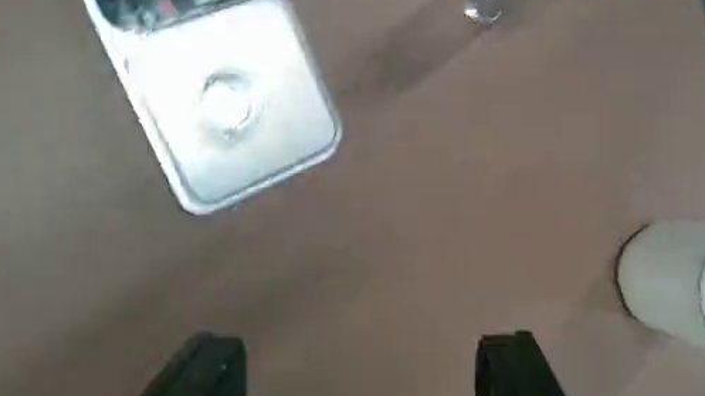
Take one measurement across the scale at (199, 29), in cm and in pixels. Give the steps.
Actual size ≈ 14.9 cm
Opposite edges: (131, 102), (299, 26)
Size in pixels = √((299 - 131)² + (102 - 26)²) = 184 px
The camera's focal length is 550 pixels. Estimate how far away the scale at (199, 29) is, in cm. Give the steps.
Distance from the camera = focal length × actual size / size in pixels = 550 × 14.9 / 184 = 44.5 cm
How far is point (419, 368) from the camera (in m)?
0.57
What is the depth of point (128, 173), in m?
0.44
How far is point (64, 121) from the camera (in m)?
0.42
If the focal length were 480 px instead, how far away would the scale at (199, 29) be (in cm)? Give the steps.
Distance from the camera = focal length × actual size / size in pixels = 480 × 14.9 / 184 = 38.9 cm
